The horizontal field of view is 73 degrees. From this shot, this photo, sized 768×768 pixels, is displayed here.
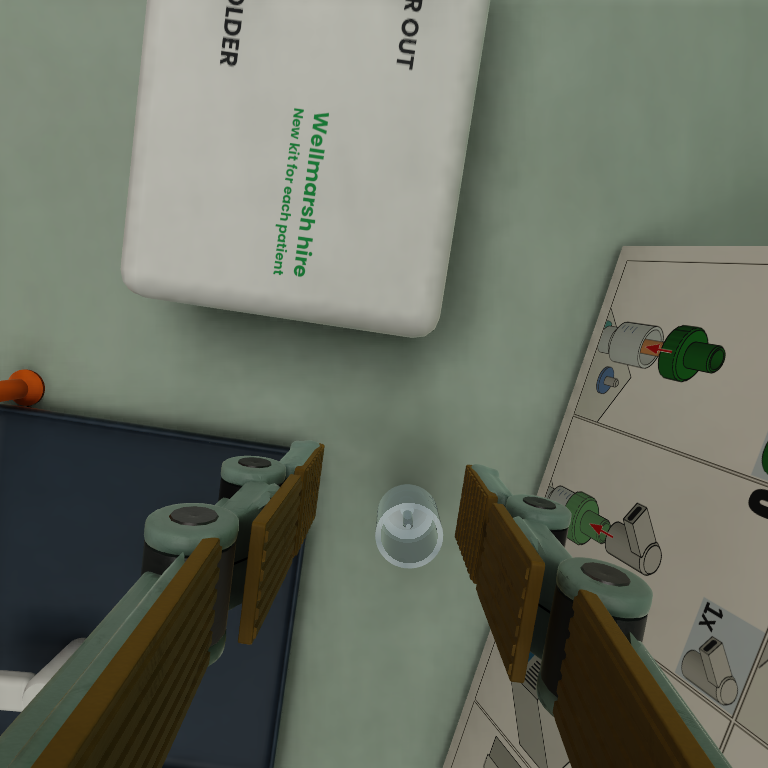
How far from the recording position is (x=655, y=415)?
0.280 m

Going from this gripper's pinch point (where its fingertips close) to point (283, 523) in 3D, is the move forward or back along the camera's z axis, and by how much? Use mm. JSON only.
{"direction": "back", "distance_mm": 49}

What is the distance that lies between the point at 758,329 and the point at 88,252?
0.384m

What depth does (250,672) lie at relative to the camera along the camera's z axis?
0.353 meters

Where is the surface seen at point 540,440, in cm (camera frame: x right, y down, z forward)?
(10.3, 3.7, 33.9)

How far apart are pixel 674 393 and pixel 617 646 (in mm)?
216

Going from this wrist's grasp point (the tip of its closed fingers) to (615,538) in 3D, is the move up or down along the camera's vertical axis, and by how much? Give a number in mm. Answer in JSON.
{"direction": "down", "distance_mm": 38}

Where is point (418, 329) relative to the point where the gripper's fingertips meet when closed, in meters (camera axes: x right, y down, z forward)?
(0.014, -0.074, 0.055)

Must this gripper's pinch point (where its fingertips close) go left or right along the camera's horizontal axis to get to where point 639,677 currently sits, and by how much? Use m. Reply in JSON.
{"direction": "right", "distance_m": 0.040}

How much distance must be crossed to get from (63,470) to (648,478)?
1.185 ft

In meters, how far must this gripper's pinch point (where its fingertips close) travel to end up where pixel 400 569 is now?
0.173

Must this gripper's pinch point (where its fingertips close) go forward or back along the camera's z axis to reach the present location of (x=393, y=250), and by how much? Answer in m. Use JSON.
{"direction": "forward", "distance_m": 0.048}

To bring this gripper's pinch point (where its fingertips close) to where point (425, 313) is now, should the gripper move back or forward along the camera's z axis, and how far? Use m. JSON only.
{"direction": "forward", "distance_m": 0.052}

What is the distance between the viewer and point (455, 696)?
35.7 centimetres

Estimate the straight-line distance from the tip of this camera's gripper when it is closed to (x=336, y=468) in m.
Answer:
0.153

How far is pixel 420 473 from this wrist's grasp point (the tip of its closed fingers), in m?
0.150

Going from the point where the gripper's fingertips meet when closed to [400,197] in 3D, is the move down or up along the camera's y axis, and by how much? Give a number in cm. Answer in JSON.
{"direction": "up", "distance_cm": 13.5}

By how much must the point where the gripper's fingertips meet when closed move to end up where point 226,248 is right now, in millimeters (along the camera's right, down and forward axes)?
(-77, -112, 50)

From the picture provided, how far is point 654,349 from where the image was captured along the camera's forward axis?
28.9cm

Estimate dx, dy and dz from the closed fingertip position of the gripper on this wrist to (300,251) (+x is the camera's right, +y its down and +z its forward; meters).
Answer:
(-0.042, -0.110, 0.049)
